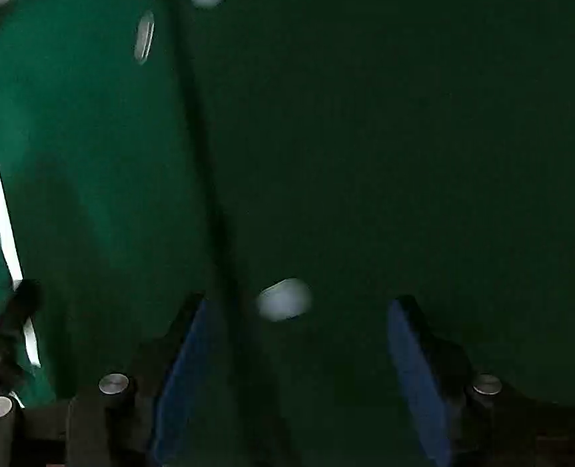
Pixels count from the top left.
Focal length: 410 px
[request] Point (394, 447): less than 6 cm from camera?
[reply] No.
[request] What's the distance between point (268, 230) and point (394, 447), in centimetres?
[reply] 9.4
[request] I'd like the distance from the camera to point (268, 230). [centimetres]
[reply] 12.9
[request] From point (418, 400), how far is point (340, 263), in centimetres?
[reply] 4.8
